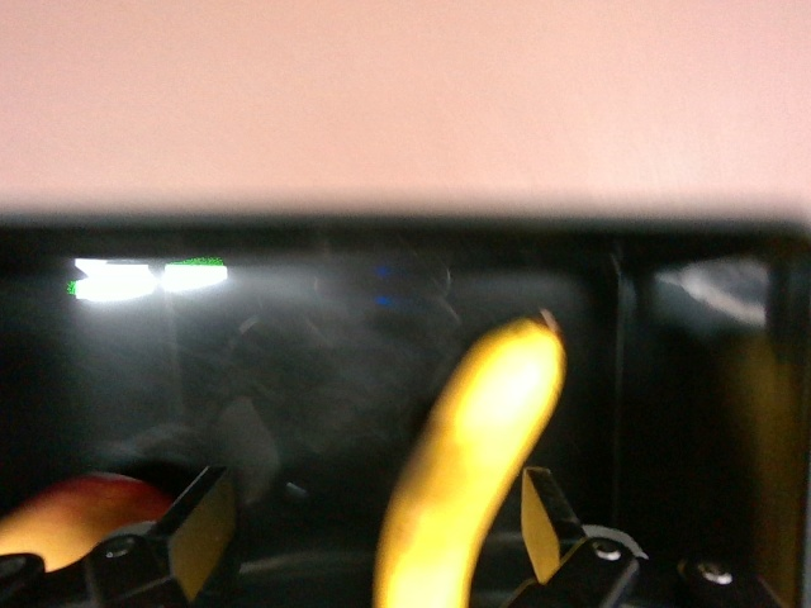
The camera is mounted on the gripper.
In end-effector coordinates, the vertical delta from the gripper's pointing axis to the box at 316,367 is 3 centimetres up.
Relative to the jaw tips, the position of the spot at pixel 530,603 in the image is lower.
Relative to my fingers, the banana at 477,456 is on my right.
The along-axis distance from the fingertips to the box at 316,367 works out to 6 centimetres.
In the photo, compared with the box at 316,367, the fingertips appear lower.
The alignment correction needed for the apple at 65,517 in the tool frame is 11 centimetres to the left and 1 centimetre down.
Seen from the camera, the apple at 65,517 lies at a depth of 17 centimetres.
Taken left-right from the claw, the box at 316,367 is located 3 centimetres to the left.
